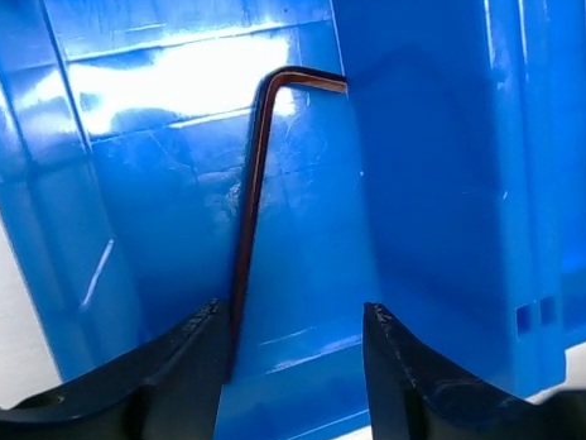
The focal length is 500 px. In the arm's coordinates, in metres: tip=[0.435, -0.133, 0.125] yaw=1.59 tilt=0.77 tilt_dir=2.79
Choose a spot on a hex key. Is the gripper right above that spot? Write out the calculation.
Hex key: pixel (286, 76)
Going straight down, the gripper lands at: (233, 256)
Offset right in the picture ~ 0.027 m
Offset up in the picture ~ 0.086 m
Picture right, in the arm's axes = (cos(yaw), sin(yaw)) = (cos(1.59), sin(1.59)) = (-0.019, 1.000)
Picture up, in the arm's axes = (-sin(yaw), cos(yaw)) = (-1.000, -0.019)
Move = offset right * picture right + offset up * picture up = 0.027 * (-0.019, 1.000) + 0.086 * (-1.000, -0.019) = (-0.087, 0.025) m
Goal = tip + move = (0.435, -0.133) + (-0.087, 0.025) = (0.348, -0.108) m
Length of the move = sqrt((-0.087)**2 + 0.025**2) = 0.091 m
Lined up (within 0.02 m)? 0.091 >= 0.02, so no
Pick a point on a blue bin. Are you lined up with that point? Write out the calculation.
Blue bin: pixel (510, 180)
Going straight down, the gripper lands at: (233, 256)
Offset right in the picture ~ 0.072 m
Offset up in the picture ~ 0.040 m
Picture right, in the arm's axes = (cos(yaw), sin(yaw)) = (cos(1.59), sin(1.59)) = (-0.019, 1.000)
Picture up, in the arm's axes = (-sin(yaw), cos(yaw)) = (-1.000, -0.019)
Move = offset right * picture right + offset up * picture up = 0.072 * (-0.019, 1.000) + 0.040 * (-1.000, -0.019) = (-0.041, 0.071) m
Goal = tip + move = (0.435, -0.133) + (-0.041, 0.071) = (0.394, -0.062) m
Length of the move = sqrt((-0.041)**2 + 0.071**2) = 0.082 m
Lined up (within 0.02 m)? 0.082 >= 0.02, so no
